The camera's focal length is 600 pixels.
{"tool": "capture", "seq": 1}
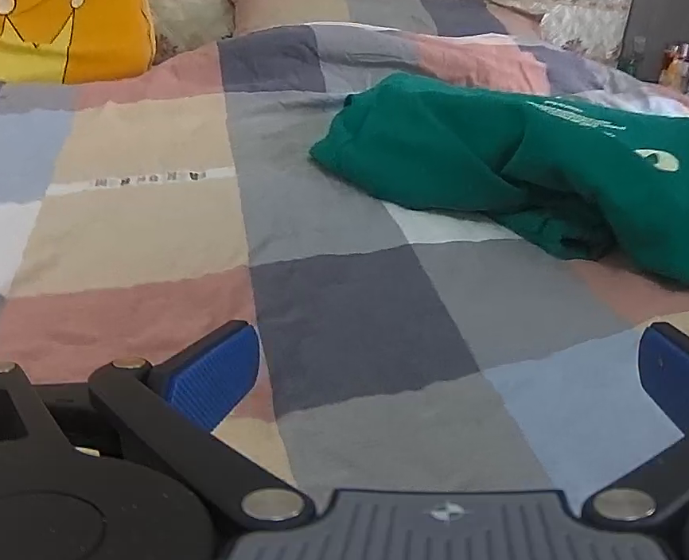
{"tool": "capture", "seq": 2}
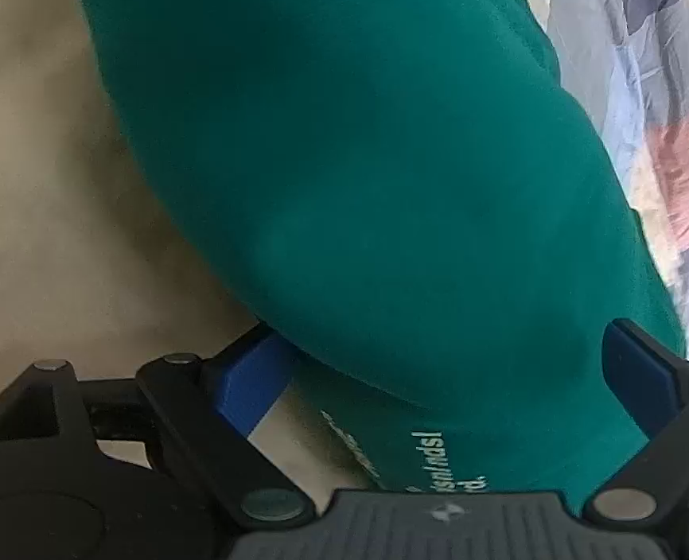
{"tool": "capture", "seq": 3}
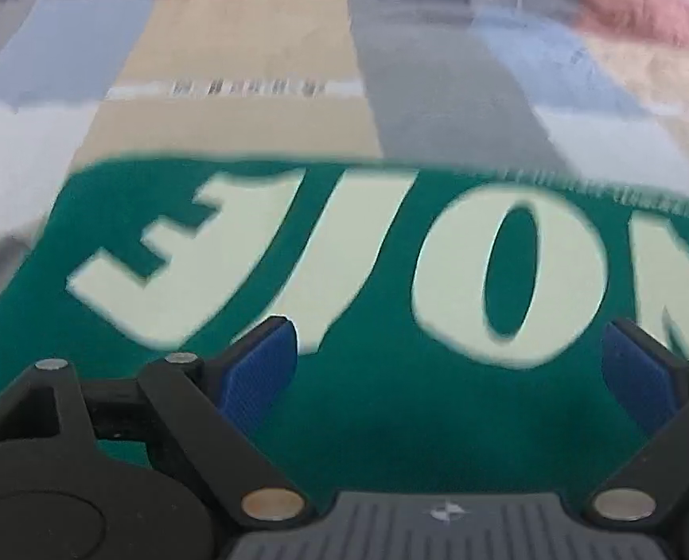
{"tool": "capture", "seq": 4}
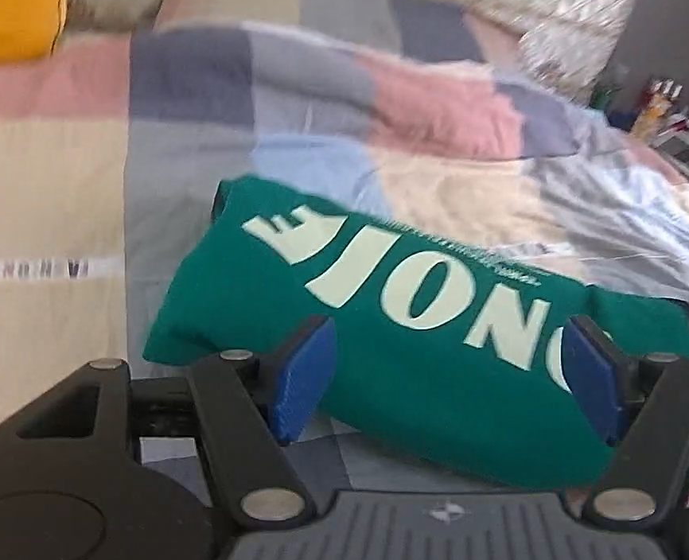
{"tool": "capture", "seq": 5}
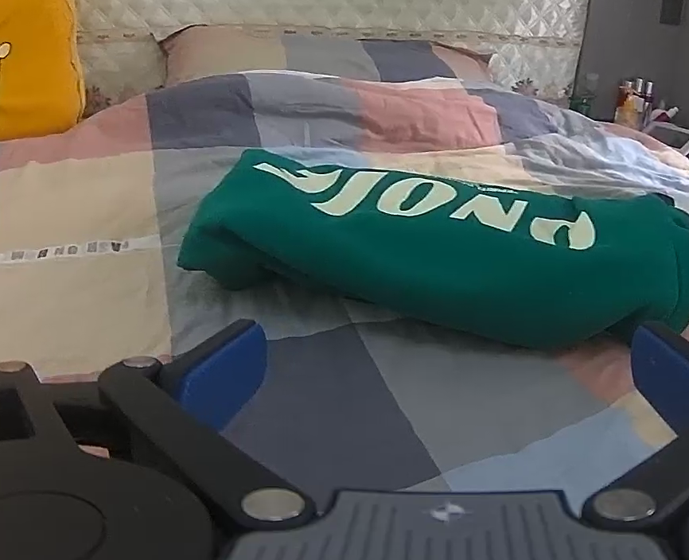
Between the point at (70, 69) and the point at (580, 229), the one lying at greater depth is the point at (70, 69).
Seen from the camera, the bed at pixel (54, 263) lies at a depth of 25.3 inches.
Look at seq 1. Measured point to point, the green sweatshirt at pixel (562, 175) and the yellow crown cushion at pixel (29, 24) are 39.7 inches apart.
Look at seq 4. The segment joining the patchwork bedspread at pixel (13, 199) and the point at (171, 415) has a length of 24.8 inches.
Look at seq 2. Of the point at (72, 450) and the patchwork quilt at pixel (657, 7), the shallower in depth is the point at (72, 450).
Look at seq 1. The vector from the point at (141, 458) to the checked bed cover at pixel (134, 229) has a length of 21.9 inches.
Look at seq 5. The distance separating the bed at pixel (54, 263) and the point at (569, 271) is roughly 22.0 inches.
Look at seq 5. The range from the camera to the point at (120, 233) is 28.2 inches.
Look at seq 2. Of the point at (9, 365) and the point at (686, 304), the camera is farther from the point at (686, 304).
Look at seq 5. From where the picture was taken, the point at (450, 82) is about 45.5 inches away.
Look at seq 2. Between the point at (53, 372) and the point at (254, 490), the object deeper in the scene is the point at (53, 372).
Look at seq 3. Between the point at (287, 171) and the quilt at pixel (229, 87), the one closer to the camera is the point at (287, 171).
